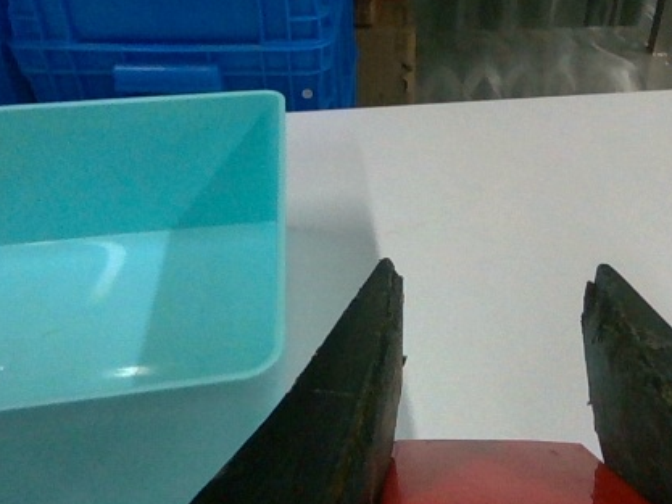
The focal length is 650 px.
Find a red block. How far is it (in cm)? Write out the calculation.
Location: (452, 491)
Edges: (384, 491), (632, 491)
Apparent size = 632 - 384 = 248 px
Actual size: about 2.9 cm
Depth = focal length * actual size / apparent size = 650 * 2.9 / 248 = 7.6 cm
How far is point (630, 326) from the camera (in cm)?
8.3
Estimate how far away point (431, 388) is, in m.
0.346
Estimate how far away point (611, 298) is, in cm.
8.9
